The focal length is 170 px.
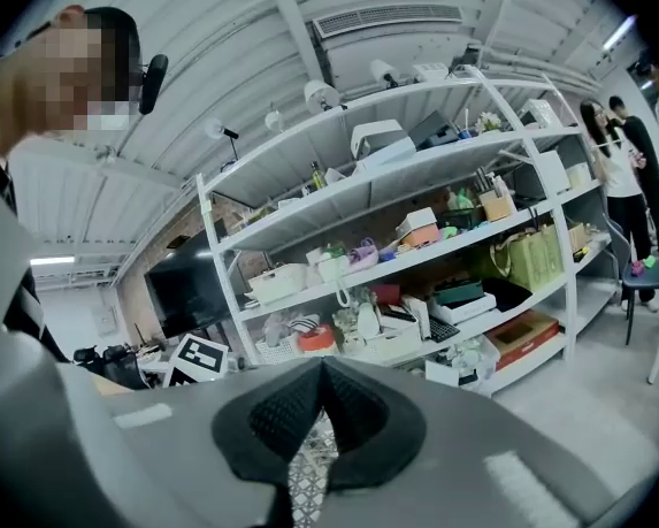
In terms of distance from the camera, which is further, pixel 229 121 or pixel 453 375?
pixel 229 121

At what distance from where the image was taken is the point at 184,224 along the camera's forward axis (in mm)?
1755

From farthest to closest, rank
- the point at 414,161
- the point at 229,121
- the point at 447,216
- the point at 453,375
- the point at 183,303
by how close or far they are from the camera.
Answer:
1. the point at 229,121
2. the point at 183,303
3. the point at 447,216
4. the point at 414,161
5. the point at 453,375

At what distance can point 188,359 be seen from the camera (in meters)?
0.145

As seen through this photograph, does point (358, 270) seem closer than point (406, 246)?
Yes

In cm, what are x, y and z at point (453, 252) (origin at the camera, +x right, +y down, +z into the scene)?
(96.1, -9.5, 119.2)

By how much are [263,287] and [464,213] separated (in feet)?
3.316

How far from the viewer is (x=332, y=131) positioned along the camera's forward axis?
859mm

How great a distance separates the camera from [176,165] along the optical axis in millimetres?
1470

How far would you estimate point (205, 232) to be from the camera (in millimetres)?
1085

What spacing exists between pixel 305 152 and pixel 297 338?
43.15 inches

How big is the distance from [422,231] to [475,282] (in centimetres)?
35.3

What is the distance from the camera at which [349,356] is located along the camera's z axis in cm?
84.9

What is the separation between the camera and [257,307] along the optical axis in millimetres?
846

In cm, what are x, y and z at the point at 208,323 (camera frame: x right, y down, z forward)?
(-91.5, 44.9, 111.6)

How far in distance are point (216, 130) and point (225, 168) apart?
0.372m

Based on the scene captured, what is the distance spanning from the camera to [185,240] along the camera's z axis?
1244 millimetres

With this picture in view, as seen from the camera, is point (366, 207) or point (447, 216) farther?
point (366, 207)

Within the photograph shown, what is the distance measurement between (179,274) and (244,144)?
53.78 inches

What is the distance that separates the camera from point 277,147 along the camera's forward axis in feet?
2.745

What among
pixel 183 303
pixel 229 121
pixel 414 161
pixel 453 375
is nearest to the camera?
pixel 453 375

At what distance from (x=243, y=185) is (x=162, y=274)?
43.28 inches

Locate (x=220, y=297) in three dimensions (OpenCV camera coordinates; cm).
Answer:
(-76.3, 22.9, 108.2)
